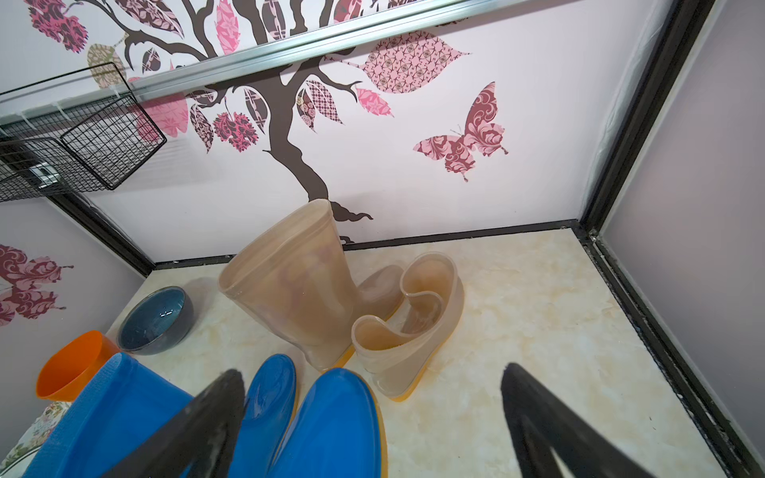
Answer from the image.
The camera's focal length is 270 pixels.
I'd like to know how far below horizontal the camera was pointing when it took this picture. 45 degrees.
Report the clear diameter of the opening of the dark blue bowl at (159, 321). 12.8 centimeters.
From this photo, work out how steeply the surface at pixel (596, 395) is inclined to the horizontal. 0 degrees.
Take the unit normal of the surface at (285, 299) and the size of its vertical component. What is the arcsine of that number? 8 degrees.
